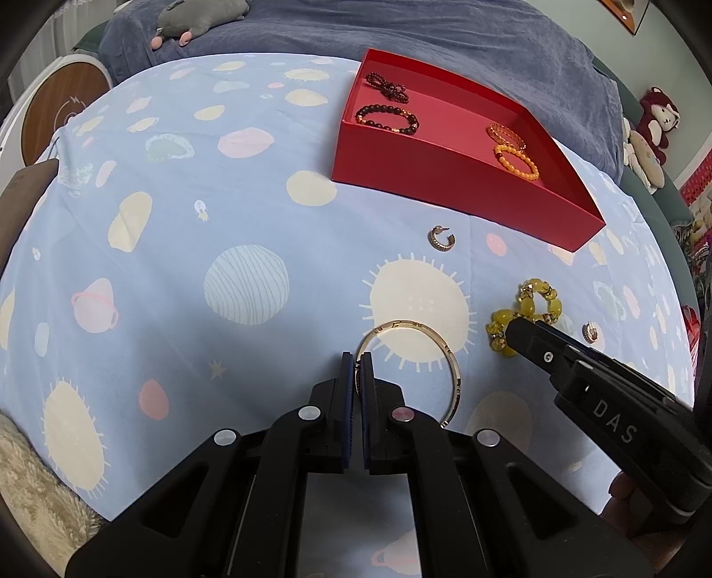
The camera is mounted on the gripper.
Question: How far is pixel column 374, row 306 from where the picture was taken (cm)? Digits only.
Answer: 14.3

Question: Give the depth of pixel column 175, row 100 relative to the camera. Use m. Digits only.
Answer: 0.215

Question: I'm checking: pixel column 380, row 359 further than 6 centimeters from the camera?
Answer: Yes

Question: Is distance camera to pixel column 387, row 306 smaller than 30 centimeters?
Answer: Yes

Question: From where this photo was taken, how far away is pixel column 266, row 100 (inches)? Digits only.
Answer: 8.9

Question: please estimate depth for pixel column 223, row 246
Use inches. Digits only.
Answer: 5.5

